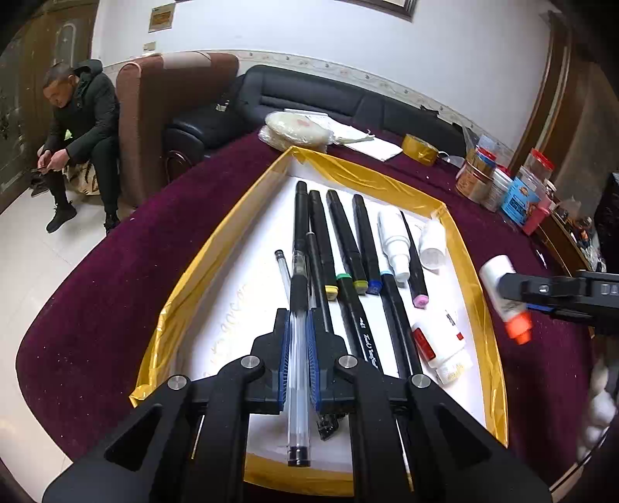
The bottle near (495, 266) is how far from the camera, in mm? 135 mm
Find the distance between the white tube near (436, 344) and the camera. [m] 0.142 m
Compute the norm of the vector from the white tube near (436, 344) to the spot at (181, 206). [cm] 25.5 cm
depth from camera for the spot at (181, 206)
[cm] 21.7 cm
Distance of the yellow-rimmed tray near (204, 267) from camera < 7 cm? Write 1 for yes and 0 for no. 0
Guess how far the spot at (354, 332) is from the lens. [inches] 6.0 in
